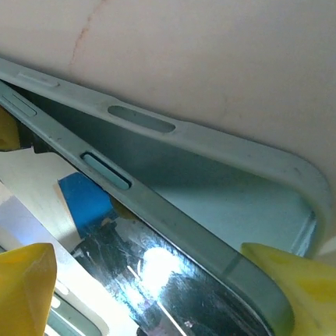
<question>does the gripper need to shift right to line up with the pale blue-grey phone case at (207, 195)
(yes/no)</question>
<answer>yes</answer>
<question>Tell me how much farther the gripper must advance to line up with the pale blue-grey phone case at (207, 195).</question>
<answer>0.2 inches</answer>
